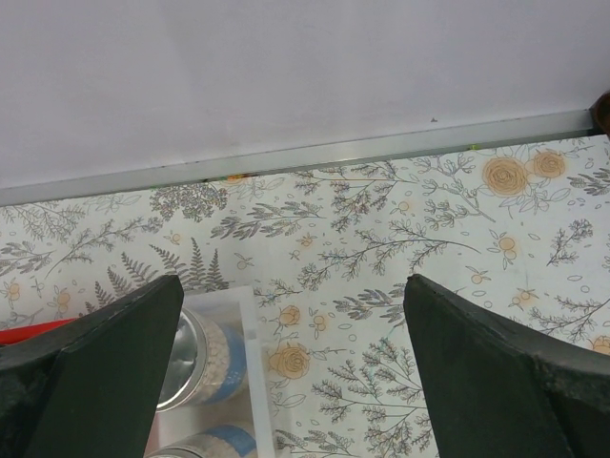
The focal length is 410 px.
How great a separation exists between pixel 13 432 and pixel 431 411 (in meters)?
0.105

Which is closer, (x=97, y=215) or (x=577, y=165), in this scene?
(x=577, y=165)

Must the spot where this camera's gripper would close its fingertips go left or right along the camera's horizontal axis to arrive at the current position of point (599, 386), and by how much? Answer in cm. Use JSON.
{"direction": "right", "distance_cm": 4.4}

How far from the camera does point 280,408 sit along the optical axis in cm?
34.0

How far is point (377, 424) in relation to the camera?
32.9 cm

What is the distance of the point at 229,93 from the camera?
34.2cm

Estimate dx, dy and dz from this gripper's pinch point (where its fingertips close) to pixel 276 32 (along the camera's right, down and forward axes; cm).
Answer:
(-1.4, -15.5, 13.6)

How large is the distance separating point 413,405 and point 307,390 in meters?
0.086

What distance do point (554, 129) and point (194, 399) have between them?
41.0cm

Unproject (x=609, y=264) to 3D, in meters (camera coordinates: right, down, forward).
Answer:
(0.256, 0.030, 0.351)

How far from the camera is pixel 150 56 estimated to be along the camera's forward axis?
294 mm

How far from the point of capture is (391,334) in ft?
1.151

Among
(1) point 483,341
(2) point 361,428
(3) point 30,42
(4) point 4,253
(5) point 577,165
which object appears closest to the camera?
(1) point 483,341

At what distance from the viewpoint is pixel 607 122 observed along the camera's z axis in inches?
15.40

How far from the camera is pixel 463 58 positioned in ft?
1.083

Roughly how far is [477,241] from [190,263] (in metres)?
0.264

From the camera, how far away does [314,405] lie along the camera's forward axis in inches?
13.33

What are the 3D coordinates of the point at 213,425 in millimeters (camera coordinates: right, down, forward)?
(-77, 164, 339)

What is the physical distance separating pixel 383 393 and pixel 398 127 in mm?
252

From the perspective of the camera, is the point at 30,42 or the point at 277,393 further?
the point at 277,393

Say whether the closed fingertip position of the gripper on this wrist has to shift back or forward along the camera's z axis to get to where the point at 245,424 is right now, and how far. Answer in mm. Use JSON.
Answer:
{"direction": "forward", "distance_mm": 163}

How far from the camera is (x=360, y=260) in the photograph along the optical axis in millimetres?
375

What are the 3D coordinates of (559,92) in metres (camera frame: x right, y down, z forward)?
(0.235, -0.126, 0.386)

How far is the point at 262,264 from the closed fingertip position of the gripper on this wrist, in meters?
0.238

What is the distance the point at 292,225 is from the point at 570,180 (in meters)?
0.257

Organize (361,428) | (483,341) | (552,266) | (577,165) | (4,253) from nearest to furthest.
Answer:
(483,341) < (361,428) < (552,266) < (577,165) < (4,253)

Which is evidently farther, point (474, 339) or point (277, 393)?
point (277, 393)
